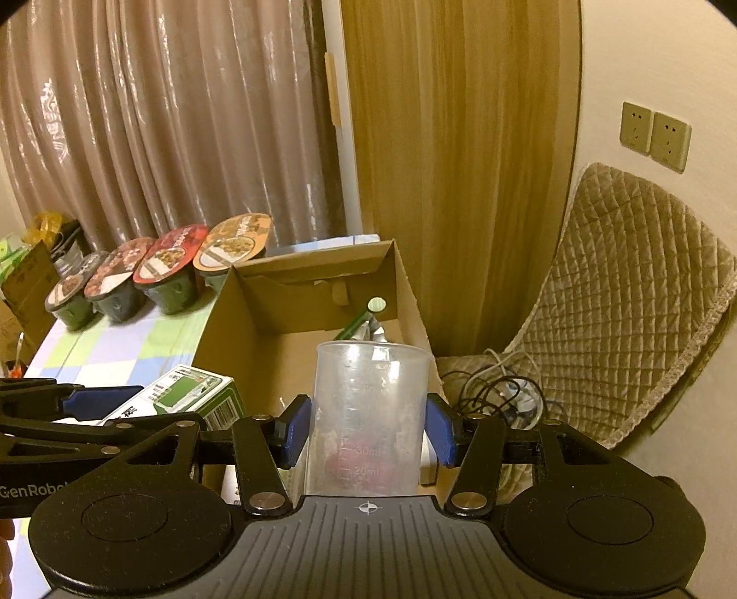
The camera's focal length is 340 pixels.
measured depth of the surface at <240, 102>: 113.6 cm
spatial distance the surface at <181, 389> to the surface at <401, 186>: 58.6 cm
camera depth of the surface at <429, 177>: 63.6 cm
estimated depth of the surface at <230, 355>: 37.1 cm
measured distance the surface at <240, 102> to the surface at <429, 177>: 101.0 cm
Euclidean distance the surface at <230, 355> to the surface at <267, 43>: 130.0 cm
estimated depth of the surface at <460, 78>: 50.7 cm
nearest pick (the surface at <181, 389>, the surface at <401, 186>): The surface at <181, 389>
